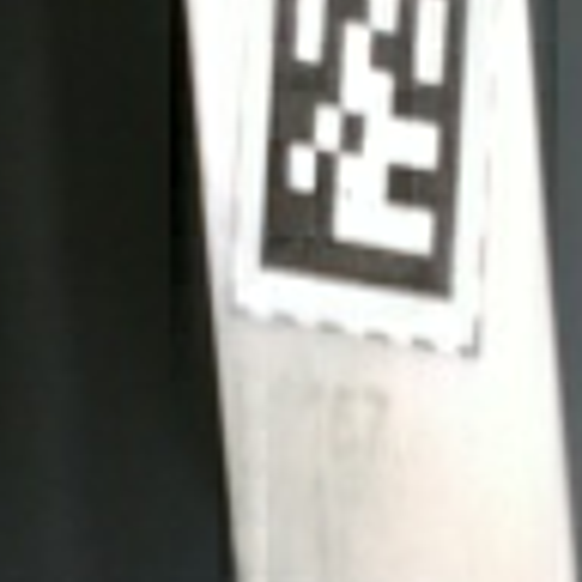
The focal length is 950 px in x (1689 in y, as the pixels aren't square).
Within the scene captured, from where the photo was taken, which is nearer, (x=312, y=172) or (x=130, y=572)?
(x=312, y=172)

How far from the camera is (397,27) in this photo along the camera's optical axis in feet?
0.325

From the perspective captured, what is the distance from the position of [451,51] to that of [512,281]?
15 millimetres

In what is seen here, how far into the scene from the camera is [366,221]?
9.8cm

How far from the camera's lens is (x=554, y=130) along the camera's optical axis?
0.441 feet

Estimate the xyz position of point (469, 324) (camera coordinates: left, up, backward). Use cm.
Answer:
(-1.8, -0.2, -9.7)

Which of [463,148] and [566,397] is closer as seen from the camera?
[463,148]

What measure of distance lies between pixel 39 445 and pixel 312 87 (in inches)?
2.14

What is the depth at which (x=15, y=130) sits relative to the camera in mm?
134

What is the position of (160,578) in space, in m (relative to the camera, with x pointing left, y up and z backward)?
(0.018, -0.022, -0.130)

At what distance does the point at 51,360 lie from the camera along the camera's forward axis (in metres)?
0.132

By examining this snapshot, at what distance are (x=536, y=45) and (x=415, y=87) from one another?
4.3 cm

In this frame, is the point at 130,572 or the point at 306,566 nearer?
the point at 306,566

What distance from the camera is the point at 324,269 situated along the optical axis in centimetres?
9.8

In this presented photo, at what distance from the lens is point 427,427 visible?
0.097 metres

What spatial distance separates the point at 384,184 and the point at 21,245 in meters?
0.058

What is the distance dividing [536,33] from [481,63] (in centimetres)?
4.0

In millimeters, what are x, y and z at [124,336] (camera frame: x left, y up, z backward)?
(23, -4, -132)

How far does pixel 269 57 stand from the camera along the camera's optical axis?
3.90 inches

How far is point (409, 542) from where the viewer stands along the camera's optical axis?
9.6 centimetres
